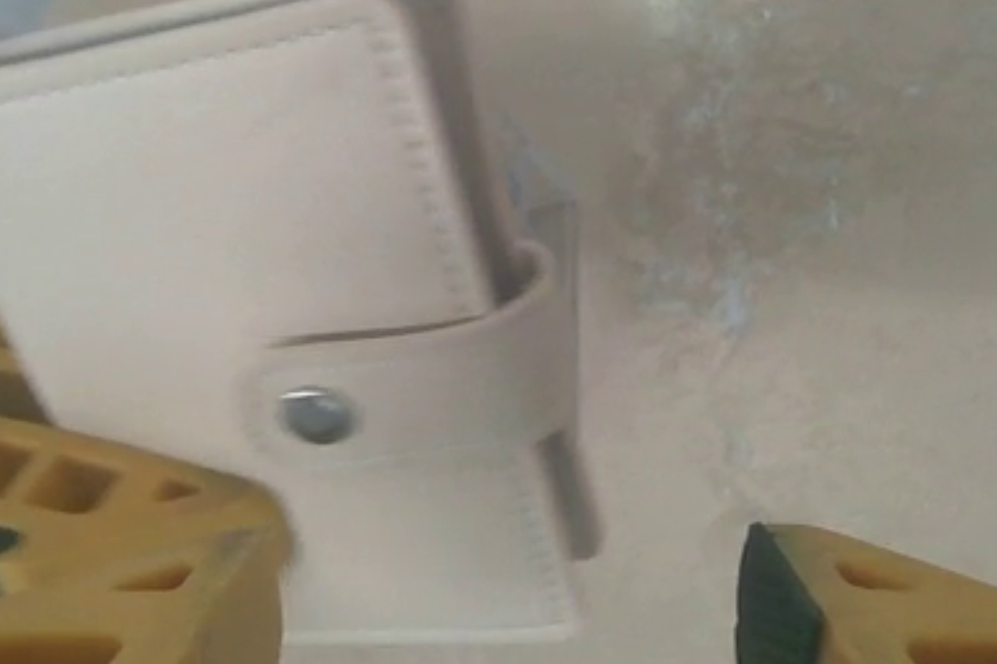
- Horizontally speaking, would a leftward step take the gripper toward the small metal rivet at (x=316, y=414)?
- yep
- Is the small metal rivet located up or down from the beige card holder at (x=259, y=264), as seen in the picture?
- down
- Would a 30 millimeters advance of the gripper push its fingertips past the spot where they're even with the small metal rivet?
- nope
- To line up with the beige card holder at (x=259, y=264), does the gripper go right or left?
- left
